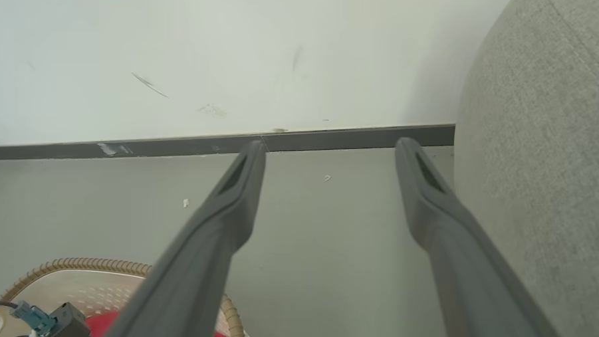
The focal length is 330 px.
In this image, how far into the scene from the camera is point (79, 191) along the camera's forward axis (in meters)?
0.659

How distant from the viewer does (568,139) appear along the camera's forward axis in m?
0.136

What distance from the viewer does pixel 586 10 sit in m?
0.145

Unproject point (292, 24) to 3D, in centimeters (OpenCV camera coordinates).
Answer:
(-0.8, -16.9, 37.5)

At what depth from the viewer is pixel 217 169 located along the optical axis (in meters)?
0.592

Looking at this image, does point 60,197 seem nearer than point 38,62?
No

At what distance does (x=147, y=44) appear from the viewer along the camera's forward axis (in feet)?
1.433

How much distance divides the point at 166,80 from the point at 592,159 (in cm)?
49.7

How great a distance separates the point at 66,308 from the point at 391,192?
0.384 metres

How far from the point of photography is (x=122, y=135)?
62.4 cm

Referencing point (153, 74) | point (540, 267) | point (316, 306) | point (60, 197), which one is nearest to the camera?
point (540, 267)

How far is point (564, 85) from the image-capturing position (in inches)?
5.61

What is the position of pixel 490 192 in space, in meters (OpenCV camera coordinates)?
(0.122, 0.016, 0.208)

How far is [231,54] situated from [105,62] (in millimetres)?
204

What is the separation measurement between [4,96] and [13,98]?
0.048 feet

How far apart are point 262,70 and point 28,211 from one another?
58.0cm

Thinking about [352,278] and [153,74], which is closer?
[352,278]

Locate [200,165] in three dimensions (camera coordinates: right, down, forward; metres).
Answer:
(-0.179, -0.006, 0.610)

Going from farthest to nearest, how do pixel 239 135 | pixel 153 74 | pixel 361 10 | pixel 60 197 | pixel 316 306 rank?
pixel 60 197
pixel 239 135
pixel 153 74
pixel 316 306
pixel 361 10

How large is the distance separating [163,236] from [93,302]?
149 mm

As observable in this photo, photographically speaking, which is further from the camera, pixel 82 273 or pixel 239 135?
pixel 239 135

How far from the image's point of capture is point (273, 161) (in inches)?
22.08

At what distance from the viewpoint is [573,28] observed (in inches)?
5.75
